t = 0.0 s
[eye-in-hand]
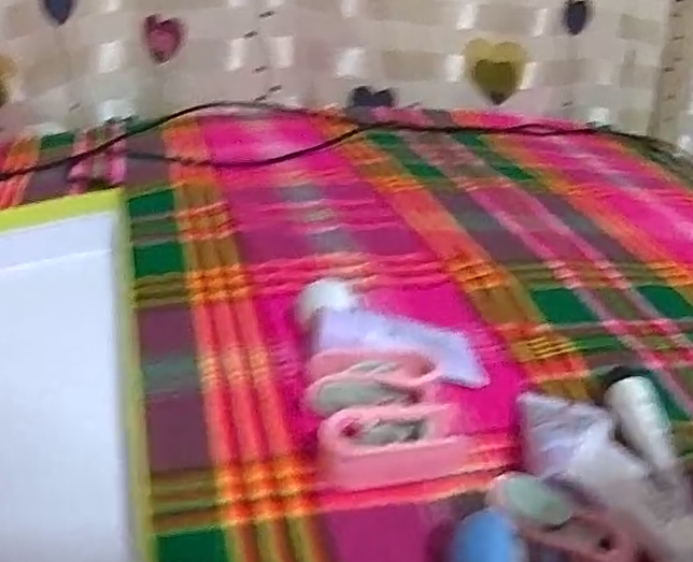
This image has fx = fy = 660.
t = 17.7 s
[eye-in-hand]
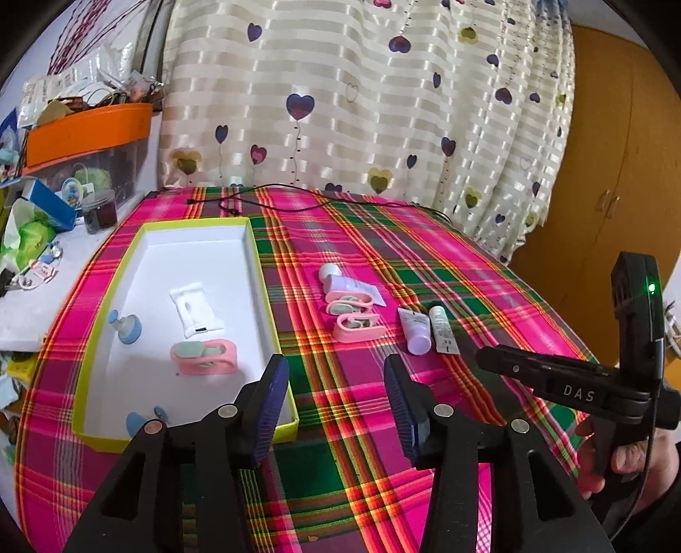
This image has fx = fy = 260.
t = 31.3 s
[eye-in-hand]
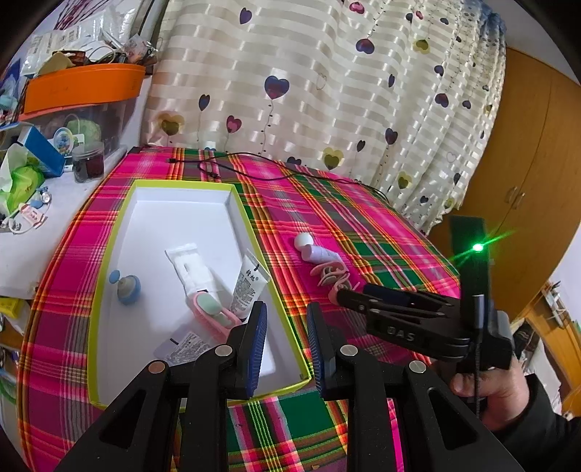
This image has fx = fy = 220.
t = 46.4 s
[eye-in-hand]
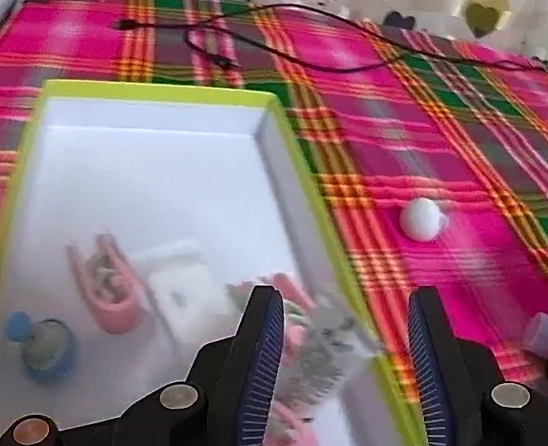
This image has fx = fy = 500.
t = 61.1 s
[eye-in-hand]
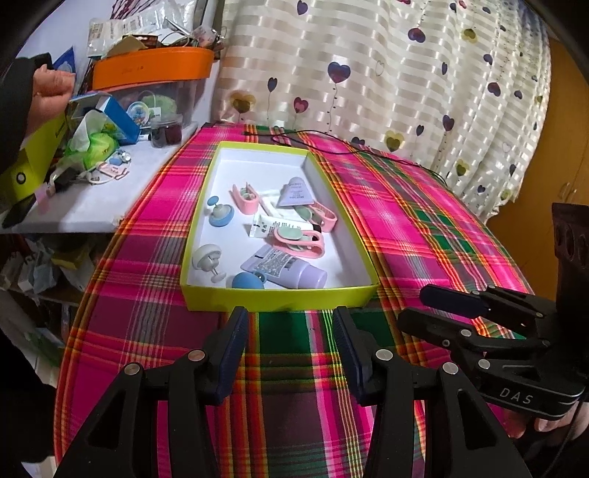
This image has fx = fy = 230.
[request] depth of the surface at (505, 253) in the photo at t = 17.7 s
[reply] 98.4 centimeters
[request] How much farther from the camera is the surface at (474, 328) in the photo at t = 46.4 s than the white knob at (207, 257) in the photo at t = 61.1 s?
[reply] 8.0 centimeters
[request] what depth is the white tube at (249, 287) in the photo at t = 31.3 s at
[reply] 15.7 centimeters
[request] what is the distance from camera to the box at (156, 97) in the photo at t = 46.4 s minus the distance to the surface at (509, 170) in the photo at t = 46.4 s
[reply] -7.9 centimeters
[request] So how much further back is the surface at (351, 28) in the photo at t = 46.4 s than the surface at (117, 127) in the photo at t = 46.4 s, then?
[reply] 25.0 centimeters
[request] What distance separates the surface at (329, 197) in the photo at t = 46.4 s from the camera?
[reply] 31.6 centimeters
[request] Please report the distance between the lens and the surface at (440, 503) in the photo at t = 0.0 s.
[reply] 20.4 centimeters
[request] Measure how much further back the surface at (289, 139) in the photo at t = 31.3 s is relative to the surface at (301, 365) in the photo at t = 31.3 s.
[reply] 44.1 centimeters
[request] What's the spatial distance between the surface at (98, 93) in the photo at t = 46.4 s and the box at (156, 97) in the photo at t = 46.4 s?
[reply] 3.9 centimeters
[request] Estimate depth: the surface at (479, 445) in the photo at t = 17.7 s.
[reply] 6.2 centimeters
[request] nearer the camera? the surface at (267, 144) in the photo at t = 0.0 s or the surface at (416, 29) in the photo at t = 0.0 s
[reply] The surface at (267, 144) in the photo at t = 0.0 s
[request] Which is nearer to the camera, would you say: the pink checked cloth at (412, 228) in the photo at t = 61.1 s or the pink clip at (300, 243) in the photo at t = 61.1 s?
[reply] The pink clip
